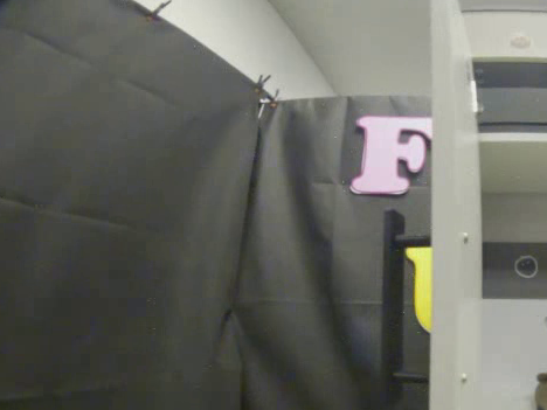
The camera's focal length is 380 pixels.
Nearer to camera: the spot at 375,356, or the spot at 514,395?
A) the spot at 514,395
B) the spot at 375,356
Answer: A
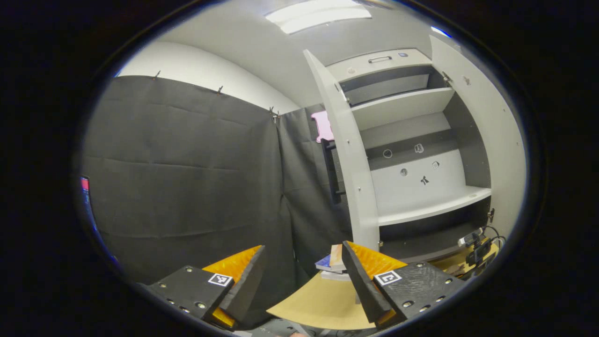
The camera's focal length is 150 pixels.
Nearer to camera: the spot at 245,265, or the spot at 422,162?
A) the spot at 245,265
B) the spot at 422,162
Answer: A
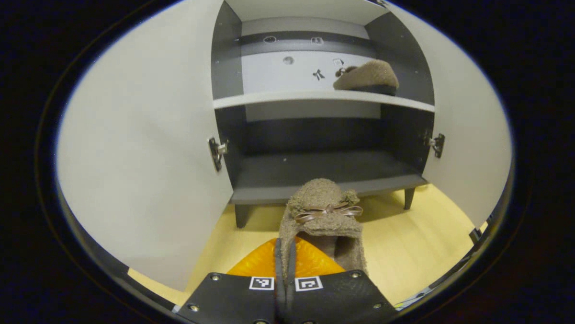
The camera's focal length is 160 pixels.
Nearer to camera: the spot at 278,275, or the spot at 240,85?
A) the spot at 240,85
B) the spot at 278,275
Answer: B
